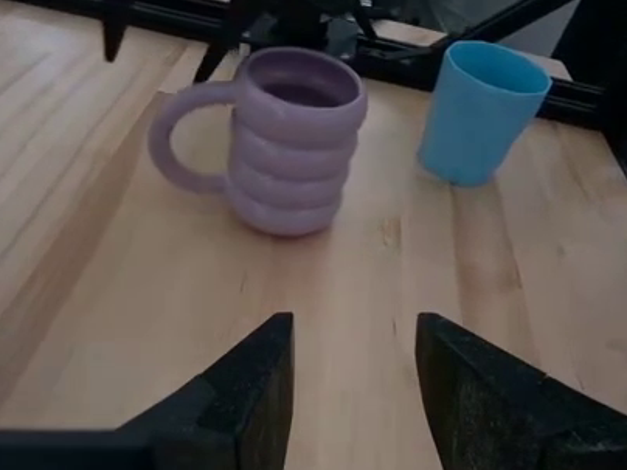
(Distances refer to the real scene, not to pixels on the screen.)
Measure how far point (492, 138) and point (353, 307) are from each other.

19 centimetres.

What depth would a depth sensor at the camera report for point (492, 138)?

41 centimetres.

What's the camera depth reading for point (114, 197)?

36 centimetres.

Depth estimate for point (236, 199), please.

34 centimetres.

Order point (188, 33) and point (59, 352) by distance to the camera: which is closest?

Point (59, 352).

